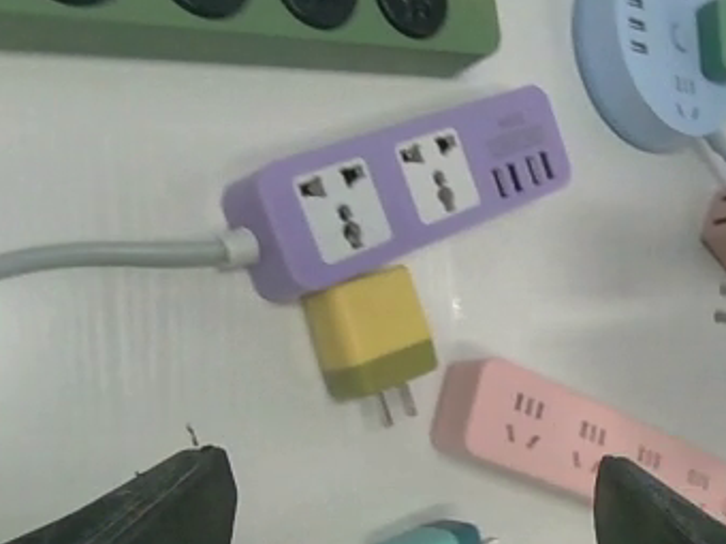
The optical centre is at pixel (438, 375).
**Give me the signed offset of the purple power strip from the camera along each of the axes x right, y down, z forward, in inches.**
(-1.6, -2.4, 12.3)

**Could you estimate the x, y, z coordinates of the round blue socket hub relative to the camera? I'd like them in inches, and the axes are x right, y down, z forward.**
(4.0, -6.9, 16.8)

